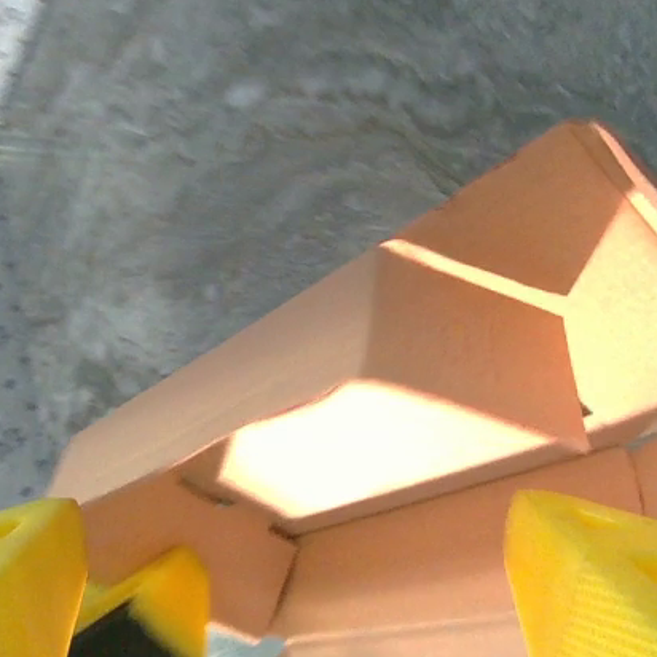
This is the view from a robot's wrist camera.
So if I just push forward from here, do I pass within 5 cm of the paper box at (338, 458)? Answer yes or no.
no

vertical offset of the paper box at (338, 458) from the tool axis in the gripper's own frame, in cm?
down: 7 cm

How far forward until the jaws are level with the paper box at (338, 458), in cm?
about 9 cm

